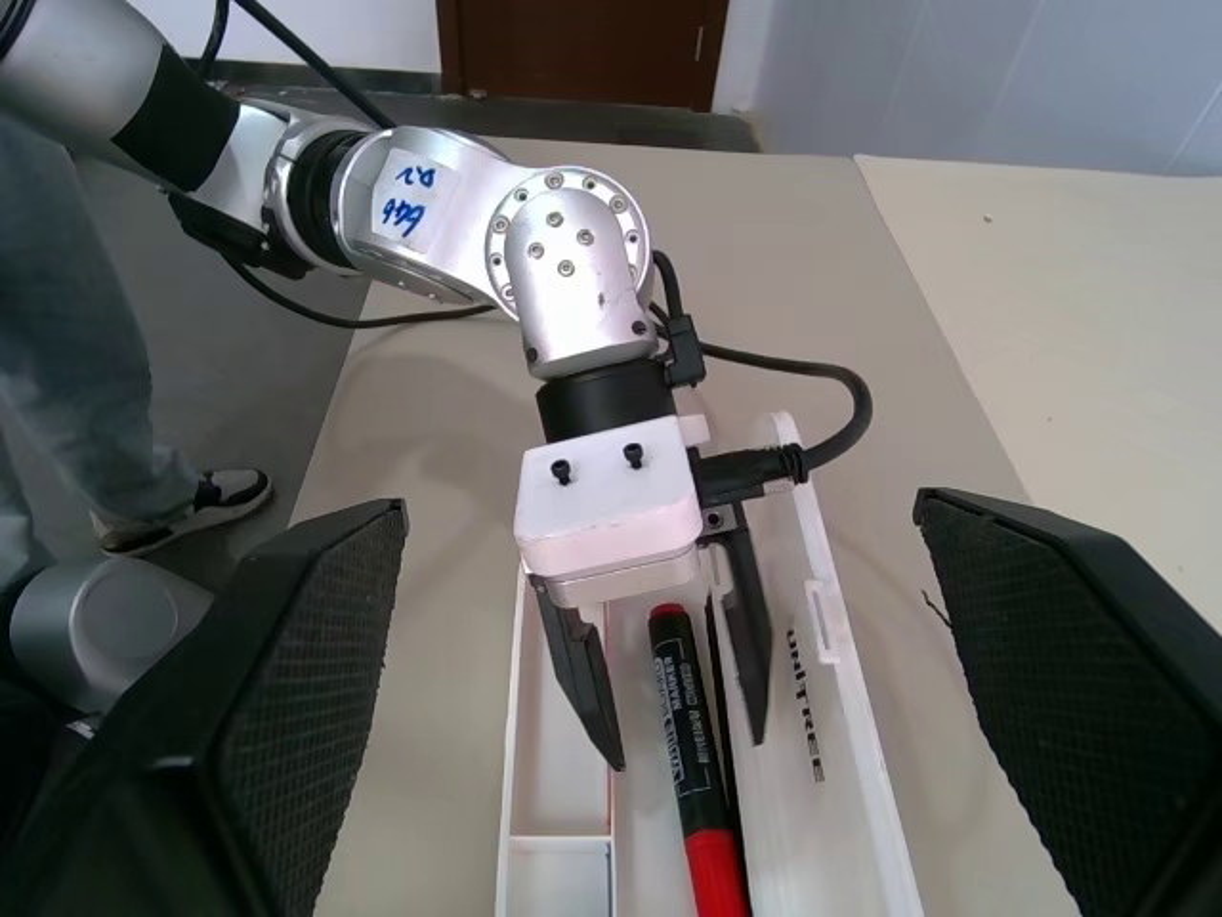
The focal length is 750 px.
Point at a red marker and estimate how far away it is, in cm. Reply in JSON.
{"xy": [718, 889], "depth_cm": 24.5}
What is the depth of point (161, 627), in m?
0.445
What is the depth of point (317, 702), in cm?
7.1
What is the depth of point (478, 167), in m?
0.262
